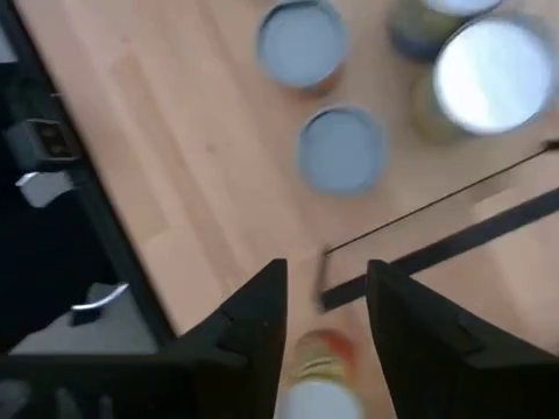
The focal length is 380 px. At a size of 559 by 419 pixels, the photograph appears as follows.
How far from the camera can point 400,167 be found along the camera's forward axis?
343 mm

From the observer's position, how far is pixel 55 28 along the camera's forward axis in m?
0.406

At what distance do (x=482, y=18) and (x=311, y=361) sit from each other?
0.284m

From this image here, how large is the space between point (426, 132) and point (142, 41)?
0.294 meters

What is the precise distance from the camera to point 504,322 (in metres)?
0.350

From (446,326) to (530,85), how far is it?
0.196 meters

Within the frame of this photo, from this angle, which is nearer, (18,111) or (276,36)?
(276,36)

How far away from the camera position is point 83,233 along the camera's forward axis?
483 mm

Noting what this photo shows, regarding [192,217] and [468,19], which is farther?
[192,217]

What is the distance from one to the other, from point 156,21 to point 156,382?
1.374 feet

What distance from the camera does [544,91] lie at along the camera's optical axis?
0.197 metres

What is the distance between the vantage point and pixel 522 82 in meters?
0.200

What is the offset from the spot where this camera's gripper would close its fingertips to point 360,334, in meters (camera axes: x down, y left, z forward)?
(0.109, -0.066, 0.269)

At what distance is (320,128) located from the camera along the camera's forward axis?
267mm

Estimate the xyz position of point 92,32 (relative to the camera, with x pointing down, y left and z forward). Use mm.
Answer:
(-184, 193, 398)

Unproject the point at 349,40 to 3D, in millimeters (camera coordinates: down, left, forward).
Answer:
(-141, -59, 309)

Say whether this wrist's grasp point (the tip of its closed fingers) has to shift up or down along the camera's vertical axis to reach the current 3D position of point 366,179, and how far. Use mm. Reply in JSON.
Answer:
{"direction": "up", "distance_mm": 39}

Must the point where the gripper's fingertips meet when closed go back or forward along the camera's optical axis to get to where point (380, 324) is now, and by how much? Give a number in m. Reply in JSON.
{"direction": "back", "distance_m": 0.019}

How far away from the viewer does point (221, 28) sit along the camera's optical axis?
370mm

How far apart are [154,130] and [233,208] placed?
0.379 ft

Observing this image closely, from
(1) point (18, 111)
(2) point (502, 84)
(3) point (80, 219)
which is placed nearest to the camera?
(2) point (502, 84)

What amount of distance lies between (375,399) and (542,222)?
239 millimetres

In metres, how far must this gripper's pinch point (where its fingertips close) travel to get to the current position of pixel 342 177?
0.163

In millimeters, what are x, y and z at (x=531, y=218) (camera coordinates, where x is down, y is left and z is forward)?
(8, -235, 336)

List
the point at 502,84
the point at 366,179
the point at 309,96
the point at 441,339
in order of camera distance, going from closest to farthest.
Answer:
the point at 441,339
the point at 502,84
the point at 366,179
the point at 309,96

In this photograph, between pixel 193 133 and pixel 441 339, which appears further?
pixel 193 133

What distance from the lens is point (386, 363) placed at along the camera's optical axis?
86 mm
